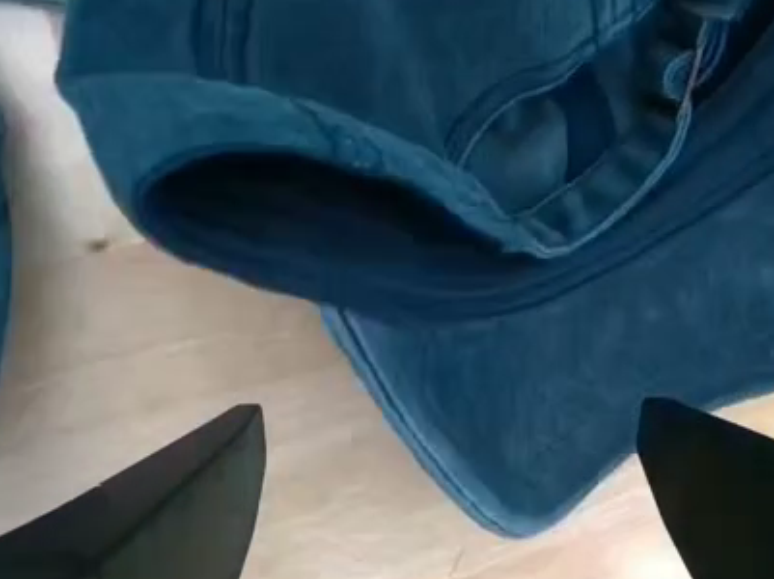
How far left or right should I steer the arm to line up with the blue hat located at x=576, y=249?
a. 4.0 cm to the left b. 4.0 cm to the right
b
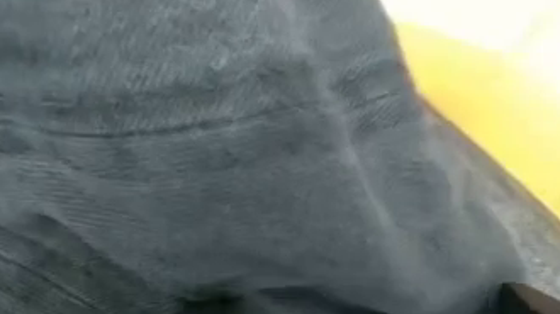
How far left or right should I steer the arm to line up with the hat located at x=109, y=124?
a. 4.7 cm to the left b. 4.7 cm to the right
a
